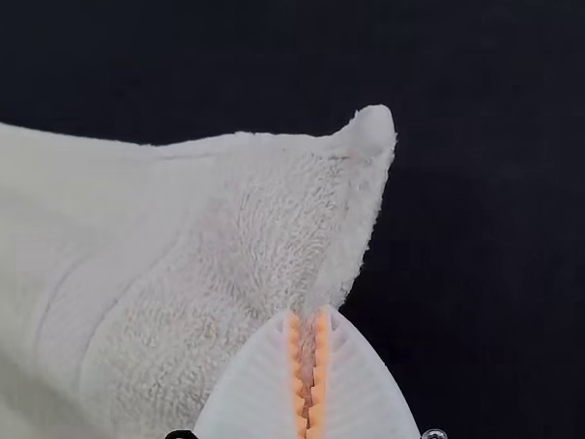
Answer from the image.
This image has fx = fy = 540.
The image puts the surface at column 422, row 169 at a depth of 0.21 meters.
From the lens, the surface at column 319, row 117 is about 0.23 meters away.
Looking through the camera, the surface at column 580, row 59 is about 0.21 meters away.
The surface at column 579, row 288 is at a depth of 0.17 meters.
The image puts the surface at column 169, row 144 at a depth of 0.24 meters.
From where the picture was taken, the surface at column 75, row 144 is about 0.26 meters away.
From the surface at column 580, row 59 to the surface at column 67, row 111 it is 0.28 meters.
Along the camera's viewing axis, the surface at column 67, row 111 is 0.27 meters out.
